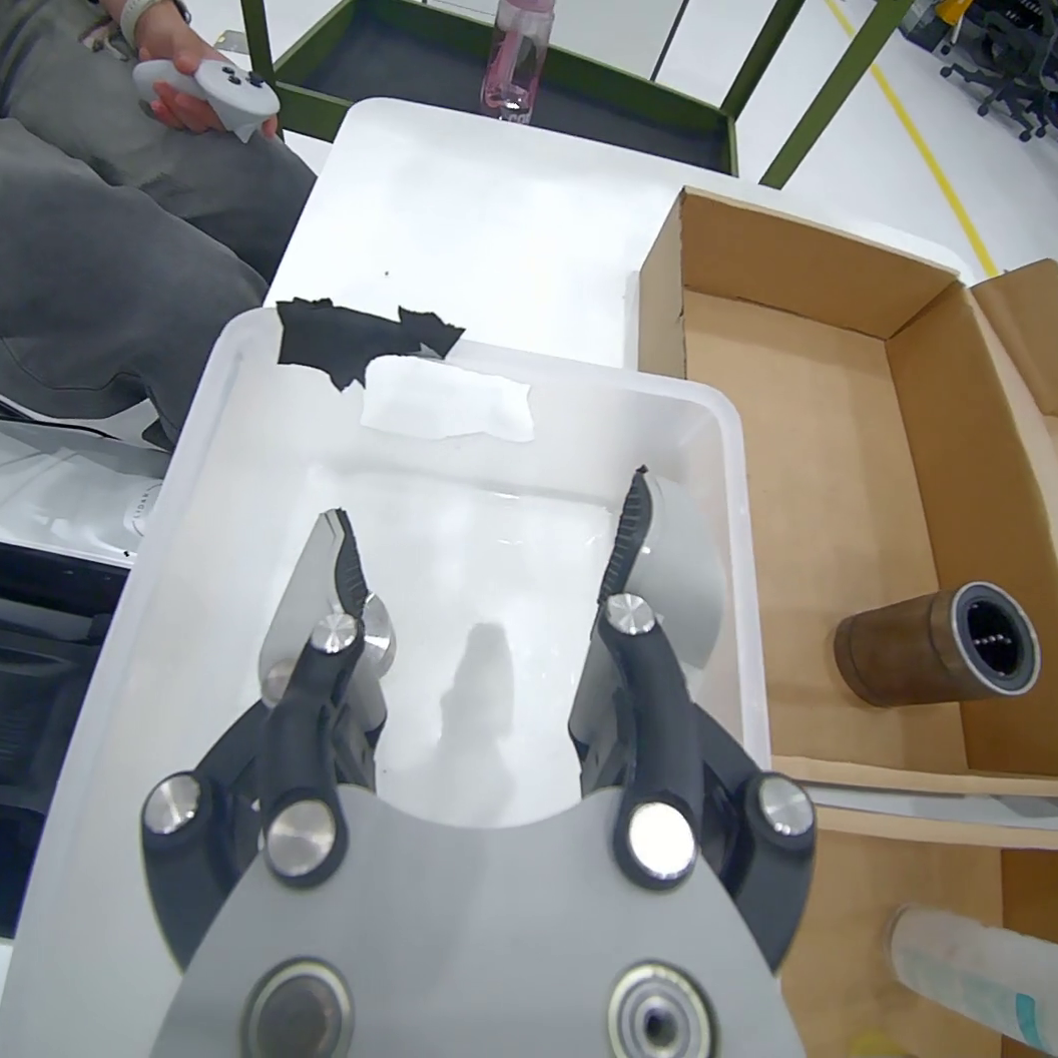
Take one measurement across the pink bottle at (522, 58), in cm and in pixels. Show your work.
True span ≈ 7.1 cm
Edge pixels: (491, 52), (543, 63)
Span in the image = √((543 - 491)² + (63 - 52)²) = 53 px
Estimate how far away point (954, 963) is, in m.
0.173
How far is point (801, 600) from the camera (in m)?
0.268
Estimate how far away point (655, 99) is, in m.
0.741
